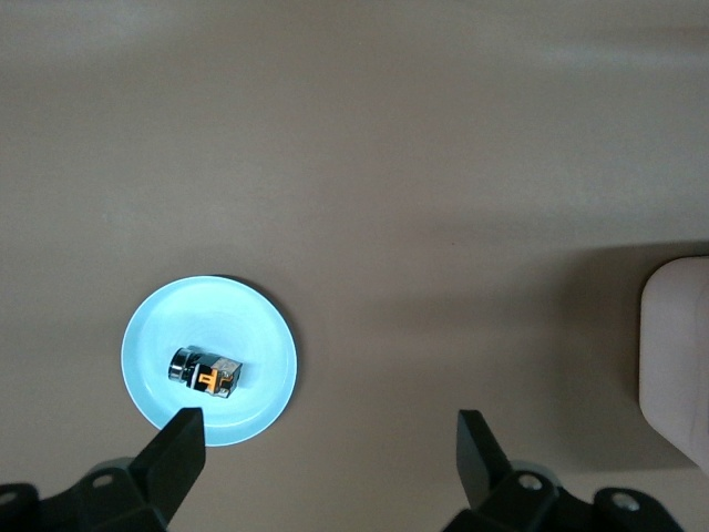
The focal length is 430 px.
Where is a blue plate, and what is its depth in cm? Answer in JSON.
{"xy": [215, 315], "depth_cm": 45.4}
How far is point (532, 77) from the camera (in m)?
0.43
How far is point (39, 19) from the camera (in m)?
0.42
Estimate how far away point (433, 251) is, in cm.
45.2
